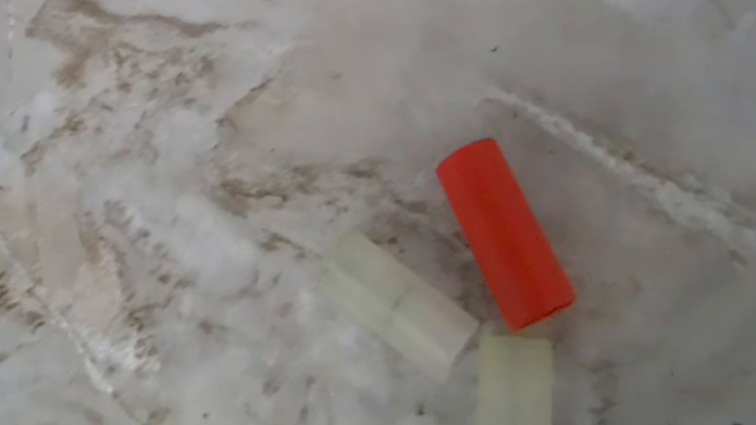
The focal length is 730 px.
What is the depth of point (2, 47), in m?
0.21
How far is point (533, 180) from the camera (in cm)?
17.2
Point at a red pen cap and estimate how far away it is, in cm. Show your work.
Pixel: (516, 258)
Edges: (461, 149), (545, 317)
Apparent span = sqrt((545 - 461)**2 + (317 - 149)**2) = 188 px
Actual span ~ 3.8 cm
Depth = focal length * actual span / apparent span = 730 * 3.8 / 188 = 14.8 cm
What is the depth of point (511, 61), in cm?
18.0
